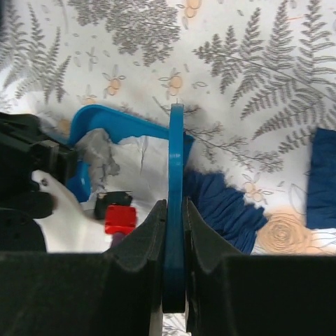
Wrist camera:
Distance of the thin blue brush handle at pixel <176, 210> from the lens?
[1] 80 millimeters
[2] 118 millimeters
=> [2]
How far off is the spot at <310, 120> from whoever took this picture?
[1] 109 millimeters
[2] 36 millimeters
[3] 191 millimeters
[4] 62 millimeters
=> [3]
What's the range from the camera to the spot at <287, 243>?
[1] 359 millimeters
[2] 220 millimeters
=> [2]
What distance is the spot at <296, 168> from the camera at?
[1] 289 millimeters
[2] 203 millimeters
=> [2]
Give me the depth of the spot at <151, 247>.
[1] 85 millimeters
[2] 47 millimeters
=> [1]
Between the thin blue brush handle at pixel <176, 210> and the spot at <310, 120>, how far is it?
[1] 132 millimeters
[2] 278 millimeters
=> [1]
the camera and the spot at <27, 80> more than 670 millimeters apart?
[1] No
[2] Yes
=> [1]
